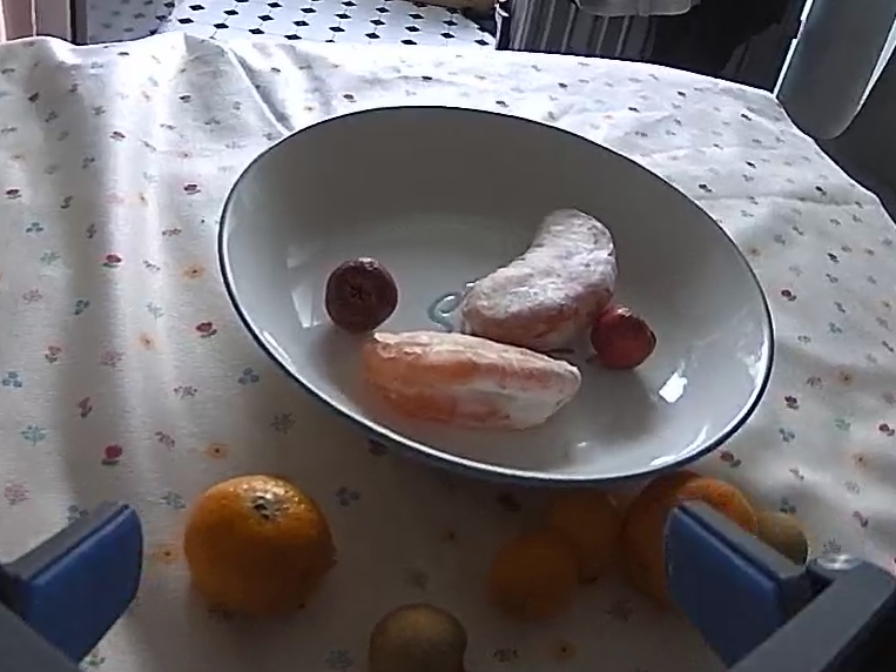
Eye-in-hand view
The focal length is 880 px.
(1) If the left arm grips the white bowl located at [440, 196] across its width and the right arm grips the small dark red fruit located at [362, 297] the same way, which arm's gripper is open wider, left arm or right arm?
Solution: left arm
(2) Suppose the lens faces south horizontally: is the whole orange located at [257, 541] more to the east or west of the image centre?
Solution: east
(3) Suppose the whole orange located at [257, 541] gets the label 'larger item' and the white bowl located at [440, 196] gets 'smaller item'. Is that labeling mistaken?
Solution: yes
(4) Sliding the whole orange located at [257, 541] straight sideways out of the frame, which way is the shorter trip, left or right?
Solution: left
